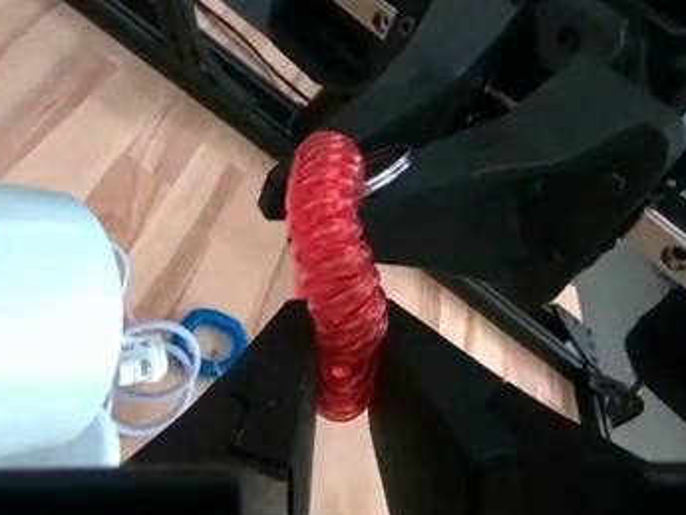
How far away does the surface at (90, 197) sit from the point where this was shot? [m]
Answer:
Close to 0.405 m.
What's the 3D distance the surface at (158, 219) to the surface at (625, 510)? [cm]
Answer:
I get 42.3 cm.
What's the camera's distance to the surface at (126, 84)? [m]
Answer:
Roughly 0.493 m.
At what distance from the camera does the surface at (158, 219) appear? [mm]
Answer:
Close to 435 mm.
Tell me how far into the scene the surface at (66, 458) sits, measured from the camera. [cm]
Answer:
The surface at (66, 458) sits about 26.6 cm away.
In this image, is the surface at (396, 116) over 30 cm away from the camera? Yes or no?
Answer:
No
